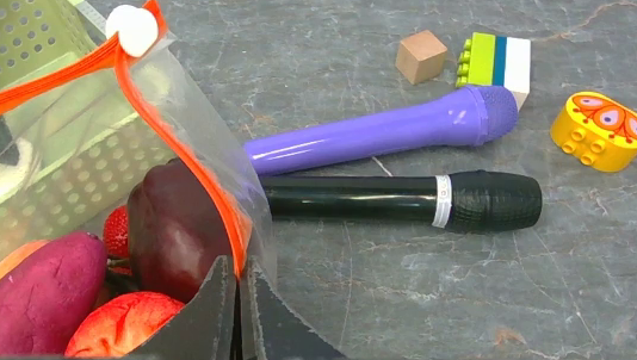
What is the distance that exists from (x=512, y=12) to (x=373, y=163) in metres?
0.240

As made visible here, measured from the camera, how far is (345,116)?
0.463 metres

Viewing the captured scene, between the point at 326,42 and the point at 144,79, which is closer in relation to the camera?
the point at 144,79

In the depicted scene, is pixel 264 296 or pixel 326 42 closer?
pixel 264 296

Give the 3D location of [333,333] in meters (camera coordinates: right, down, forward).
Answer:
(0.009, 0.105, 0.352)

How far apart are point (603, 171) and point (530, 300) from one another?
13.5 cm

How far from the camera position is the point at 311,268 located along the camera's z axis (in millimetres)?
378

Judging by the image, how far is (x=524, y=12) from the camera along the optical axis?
21.59 inches

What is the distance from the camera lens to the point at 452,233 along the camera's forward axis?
0.401 meters

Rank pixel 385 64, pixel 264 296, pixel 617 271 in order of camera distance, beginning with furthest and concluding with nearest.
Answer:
pixel 385 64, pixel 617 271, pixel 264 296

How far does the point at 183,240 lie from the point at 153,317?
0.044m

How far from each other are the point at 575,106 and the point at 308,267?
245mm

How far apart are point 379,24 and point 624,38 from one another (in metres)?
0.223

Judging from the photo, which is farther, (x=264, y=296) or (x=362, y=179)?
(x=362, y=179)

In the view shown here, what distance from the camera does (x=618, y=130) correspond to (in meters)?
0.423

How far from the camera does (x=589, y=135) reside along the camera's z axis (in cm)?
42.6

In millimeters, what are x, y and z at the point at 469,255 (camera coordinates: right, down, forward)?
(108, 56, 391)

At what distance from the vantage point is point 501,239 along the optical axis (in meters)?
0.401

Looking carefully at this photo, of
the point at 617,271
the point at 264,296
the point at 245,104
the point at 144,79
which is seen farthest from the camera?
the point at 245,104

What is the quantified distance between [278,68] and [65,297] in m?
0.342

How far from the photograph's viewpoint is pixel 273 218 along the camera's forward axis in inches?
15.70

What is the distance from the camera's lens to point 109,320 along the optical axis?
18.1cm

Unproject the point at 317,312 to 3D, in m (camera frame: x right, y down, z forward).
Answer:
(-0.001, 0.093, 0.359)
